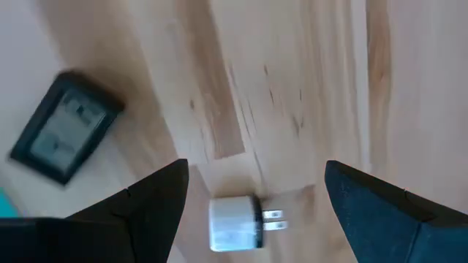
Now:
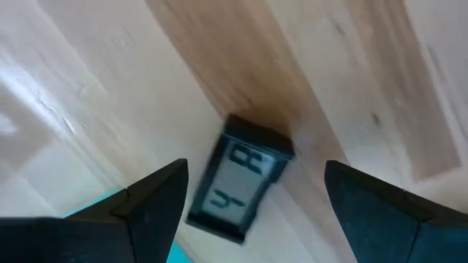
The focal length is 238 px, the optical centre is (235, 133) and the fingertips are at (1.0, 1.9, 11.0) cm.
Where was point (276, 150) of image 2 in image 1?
[105, 106]
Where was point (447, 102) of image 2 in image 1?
[238, 103]
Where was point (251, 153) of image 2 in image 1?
[84, 105]
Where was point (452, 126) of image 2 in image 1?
[240, 122]
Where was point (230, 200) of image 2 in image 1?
[59, 144]
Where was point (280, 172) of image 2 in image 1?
[108, 126]
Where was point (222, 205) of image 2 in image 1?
[51, 149]
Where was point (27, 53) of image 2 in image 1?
out of view
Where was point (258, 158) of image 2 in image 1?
[90, 111]
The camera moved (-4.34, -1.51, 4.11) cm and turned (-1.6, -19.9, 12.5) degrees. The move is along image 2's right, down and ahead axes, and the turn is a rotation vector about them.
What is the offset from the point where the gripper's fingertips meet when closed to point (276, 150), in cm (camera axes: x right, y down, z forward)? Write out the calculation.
In image 1: (105, 106)
Lens distortion: small
With the camera's turn undone = (105, 106) rotated by (1.6, 19.9, -12.5) degrees = (195, 120)
Parallax in x = 195 - 276 = -81 px
Pixels from centre = 195 - 235 = -40 px
Depth = (focal length × move right - pixels from centre × move ahead) / parallax = (238 × (-4.34) - (-40) × 4.11) / (-81) = (-1032.92 - (-164.4)) / (-81) = -868.52 / (-81) = 10.7 cm
Right of the camera = (x - centre x) × depth / focal length = (276 - 235) × 10.7 / 238 = 1.8 cm
Down from the camera = (y - centre y) × depth / focal length = (150 - 133) × 10.7 / 238 = 0.8 cm
Offset = (right, down, depth) - fingertips = (1.8, 0.8, 10.7) - (1.0, 1.9, 11.0) = (0.8, -1.1, -0.3) cm
Would the fingertips close on that exact spot? maybe
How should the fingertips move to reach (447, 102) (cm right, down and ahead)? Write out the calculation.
In image 1: (238, 103)
Lens distortion: small
With the camera's turn undone = (238, 103) rotated by (1.6, 19.9, -12.5) degrees = (316, 85)
Parallax in x = 316 - 447 = -131 px
Pixels from centre = 316 - 235 = 81 px
Depth = (focal length × move right - pixels from centre × move ahead) / parallax = (238 × (-4.34) - 81 × 4.11) / (-131) = (-1032.92 - 332.91) / (-131) = -1365.83 / (-131) = 10.4 cm
Right of the camera = (x - centre x) × depth / focal length = (447 - 235) × 10.4 / 238 = 9.3 cm
Down from the camera = (y - centre y) × depth / focal length = (102 - 133) × 10.4 / 238 = -1.4 cm
Offset = (right, down, depth) - fingertips = (9.3, -1.4, 10.4) - (1.0, 1.9, 11.0) = (8.3, -3.3, -0.6) cm
Would the fingertips close on that exact spot? no
